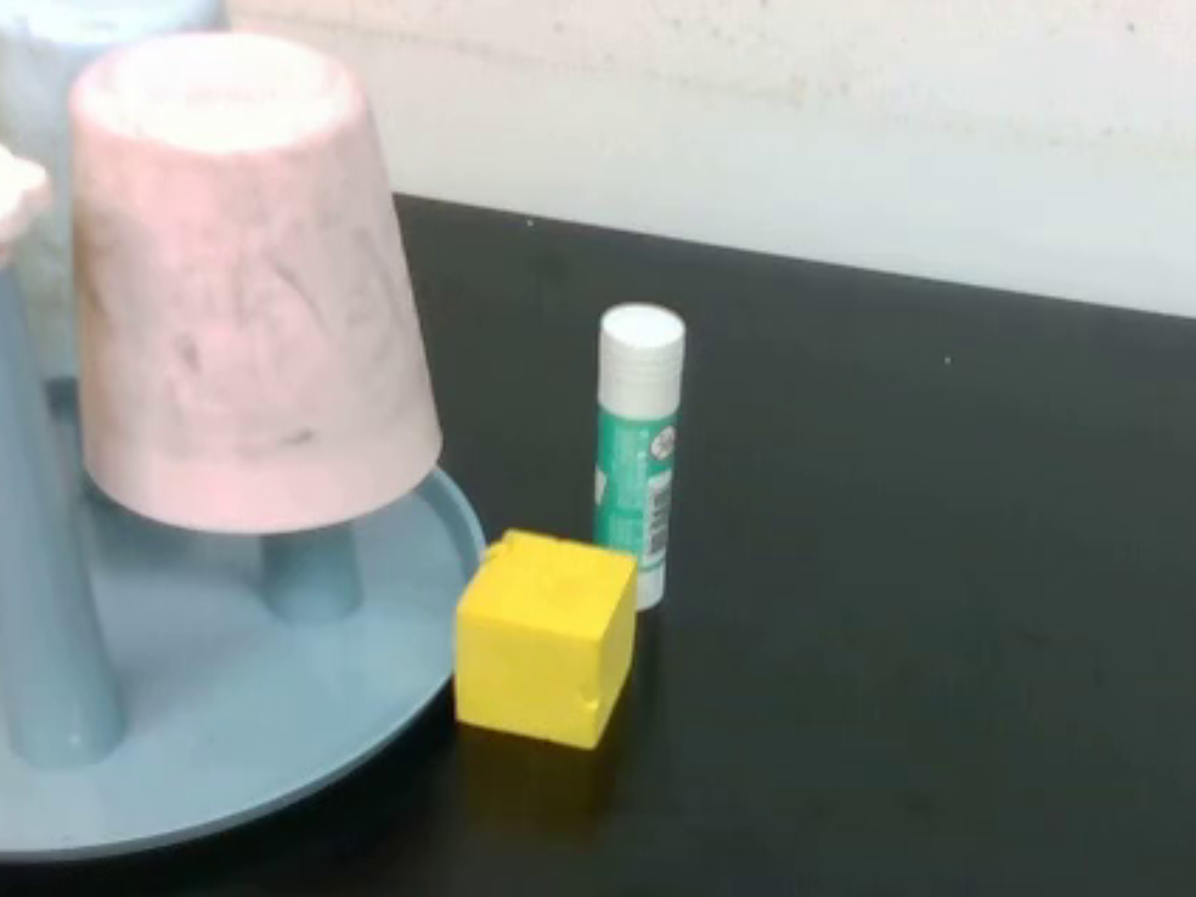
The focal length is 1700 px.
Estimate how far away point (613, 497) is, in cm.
40.3
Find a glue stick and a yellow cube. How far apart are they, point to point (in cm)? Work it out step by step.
Glue stick: pixel (641, 334), depth ~ 38.3 cm
Yellow cube: pixel (545, 621), depth ~ 36.6 cm
Offset across the image ~ 6.8 cm
Depth offset = 38.3 - 36.6 = 1.7 cm
Straight-line distance = sqrt(offset across the image**2 + depth offset**2) = sqrt(6.8**2 + 1.7**2) = 7.0 cm
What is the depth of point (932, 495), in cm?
47.7
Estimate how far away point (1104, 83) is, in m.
0.532
